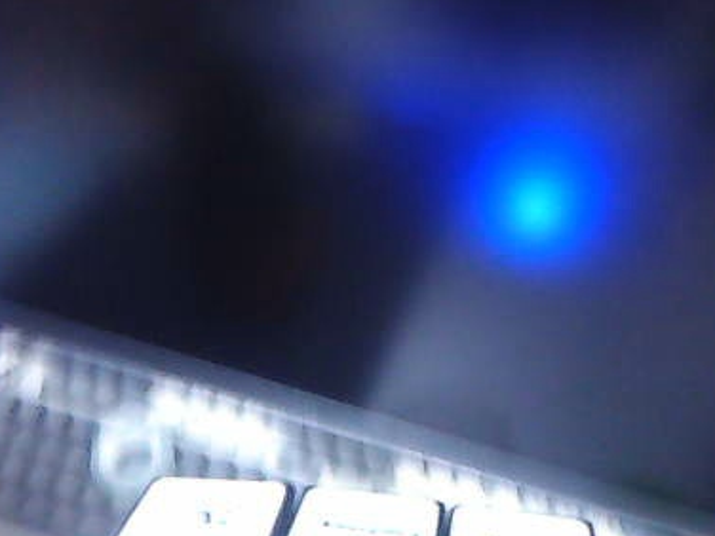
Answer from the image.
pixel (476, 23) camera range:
27cm.
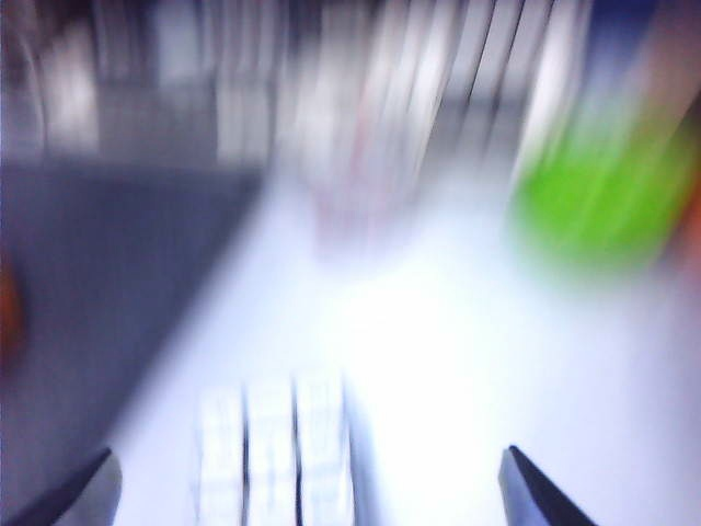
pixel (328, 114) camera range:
35cm.
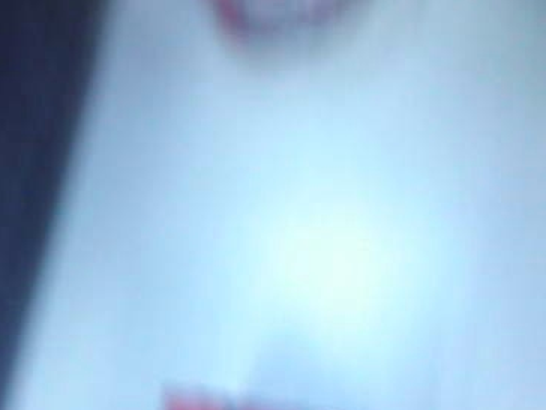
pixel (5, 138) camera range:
27cm.
